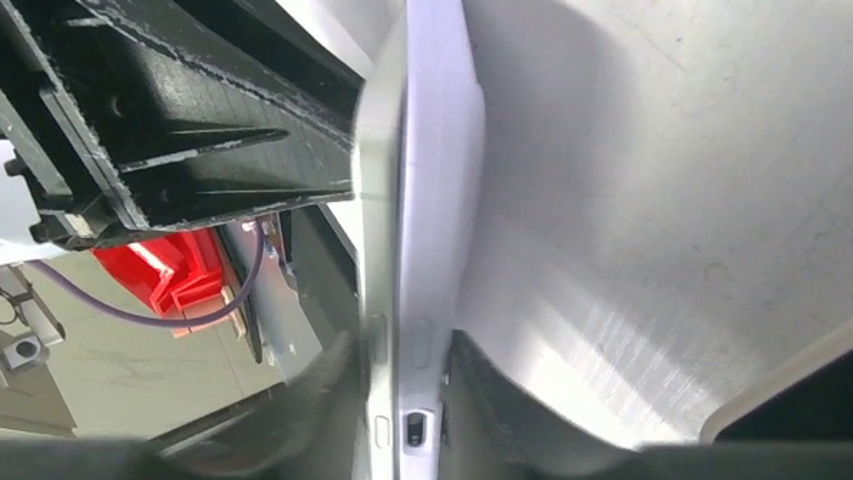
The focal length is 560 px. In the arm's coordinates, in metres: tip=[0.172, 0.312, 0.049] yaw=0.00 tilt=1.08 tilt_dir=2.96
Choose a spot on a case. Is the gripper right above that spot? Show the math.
Case: pixel (442, 138)
Spot straight below the gripper: (516, 294)
Gap right in the picture ≈ 0.017 m (measured parallel to the ground, though from here the point appears left of the landing spot)
Gap up in the picture ≈ 0.067 m
Picture right, in the arm's axes = (cos(yaw), sin(yaw)) = (cos(0.00), sin(0.00)) = (1.000, 0.000)
Picture up, in the arm's axes = (-sin(yaw), cos(yaw)) = (0.000, 1.000)
Move = gap right · picture right + gap up · picture up = 0.017 · (1.000, 0.000) + 0.067 · (0.000, 1.000) = (0.017, 0.067) m
Target = tip + move = (0.172, 0.312) + (0.017, 0.067) = (0.189, 0.379) m
Length of the move = √(0.017² + 0.067²) = 0.069 m
Lined up (within 0.02 m)? 0.069 ≥ 0.02, so no
